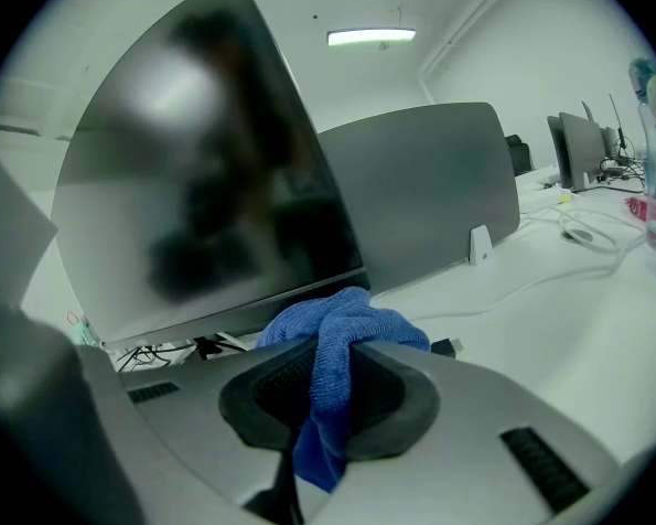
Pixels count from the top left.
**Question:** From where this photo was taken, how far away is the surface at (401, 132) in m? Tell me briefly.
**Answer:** Somewhere near 0.17 metres.

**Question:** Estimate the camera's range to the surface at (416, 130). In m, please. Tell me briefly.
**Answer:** Estimated at 0.17 metres.

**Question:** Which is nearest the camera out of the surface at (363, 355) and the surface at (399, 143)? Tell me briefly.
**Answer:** The surface at (363, 355), by the look of it.

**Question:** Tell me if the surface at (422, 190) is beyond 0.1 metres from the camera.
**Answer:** Yep

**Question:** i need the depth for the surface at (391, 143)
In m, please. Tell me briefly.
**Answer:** Roughly 0.17 metres.

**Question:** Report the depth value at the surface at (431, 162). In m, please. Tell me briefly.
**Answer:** Estimated at 0.18 metres.

